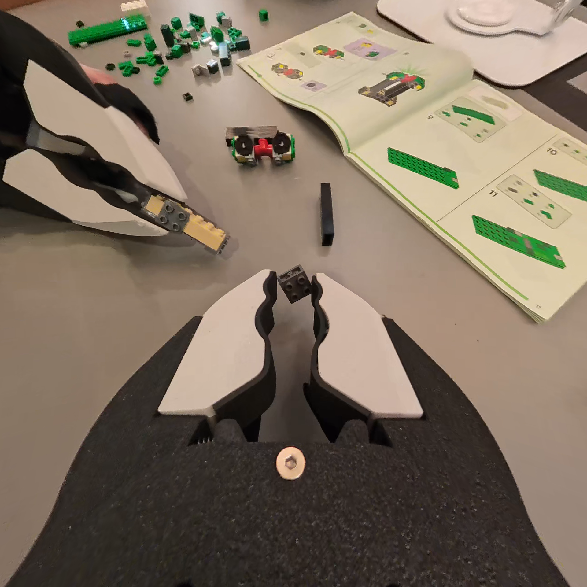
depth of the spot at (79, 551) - 4 centimetres
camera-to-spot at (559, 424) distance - 14 centimetres
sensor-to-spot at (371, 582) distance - 4 centimetres
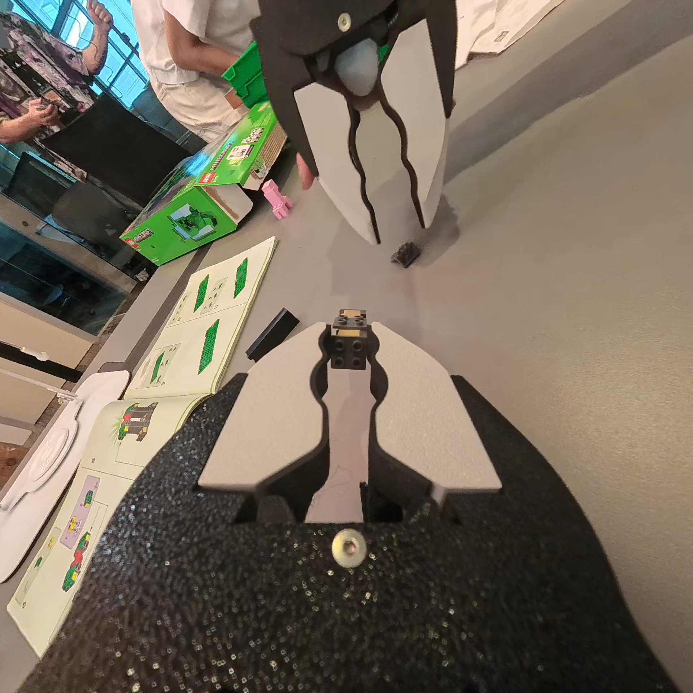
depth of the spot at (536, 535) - 6 centimetres
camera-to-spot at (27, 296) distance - 279 centimetres
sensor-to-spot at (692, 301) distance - 12 centimetres
